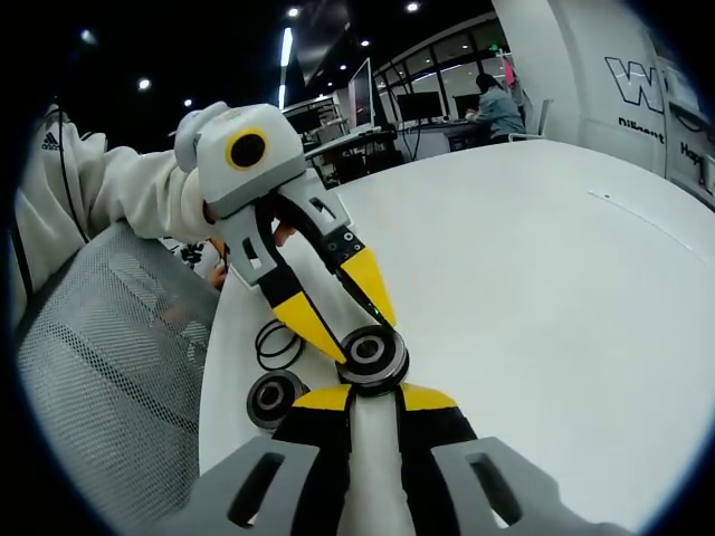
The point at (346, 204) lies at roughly 0.419m from the camera.
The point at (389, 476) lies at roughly 0.083m from the camera.
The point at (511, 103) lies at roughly 1.297m from the camera.
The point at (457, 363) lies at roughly 0.125m from the camera.
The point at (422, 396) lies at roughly 0.088m from the camera.
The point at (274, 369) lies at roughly 0.156m from the camera.
